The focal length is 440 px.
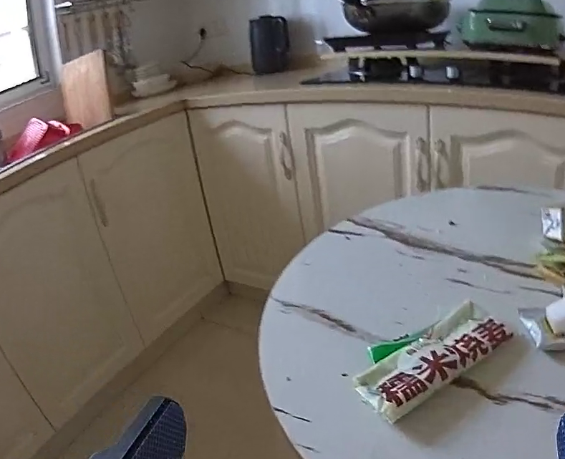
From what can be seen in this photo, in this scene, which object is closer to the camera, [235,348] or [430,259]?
[430,259]

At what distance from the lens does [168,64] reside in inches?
82.24

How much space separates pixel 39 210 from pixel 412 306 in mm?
1076

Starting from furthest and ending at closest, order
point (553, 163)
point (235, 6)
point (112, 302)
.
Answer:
point (235, 6) → point (112, 302) → point (553, 163)

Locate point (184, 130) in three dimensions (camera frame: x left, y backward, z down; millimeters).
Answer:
(350, -1548, -345)

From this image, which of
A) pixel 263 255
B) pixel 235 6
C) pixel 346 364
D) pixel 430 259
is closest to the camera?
pixel 346 364

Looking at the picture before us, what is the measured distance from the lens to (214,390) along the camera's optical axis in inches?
54.00

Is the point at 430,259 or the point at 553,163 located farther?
the point at 553,163

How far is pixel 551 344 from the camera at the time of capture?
343 millimetres

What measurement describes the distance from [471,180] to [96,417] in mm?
1347

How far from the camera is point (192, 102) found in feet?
4.912

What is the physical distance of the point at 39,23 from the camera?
161.3 centimetres

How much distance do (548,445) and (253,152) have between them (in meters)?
1.285

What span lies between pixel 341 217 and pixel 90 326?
0.856 m

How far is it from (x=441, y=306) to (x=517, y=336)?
0.085 m

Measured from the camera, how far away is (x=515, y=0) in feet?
3.012

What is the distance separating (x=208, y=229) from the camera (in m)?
1.717

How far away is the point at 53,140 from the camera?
1.342 metres

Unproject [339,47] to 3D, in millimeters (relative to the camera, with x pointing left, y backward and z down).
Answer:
(-146, -1263, -537)

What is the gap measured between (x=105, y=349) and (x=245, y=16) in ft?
4.899

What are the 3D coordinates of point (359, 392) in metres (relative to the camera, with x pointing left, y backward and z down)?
(-0.060, -0.350, 0.132)

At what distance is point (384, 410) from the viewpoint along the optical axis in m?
0.321

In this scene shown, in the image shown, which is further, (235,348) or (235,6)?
(235,6)
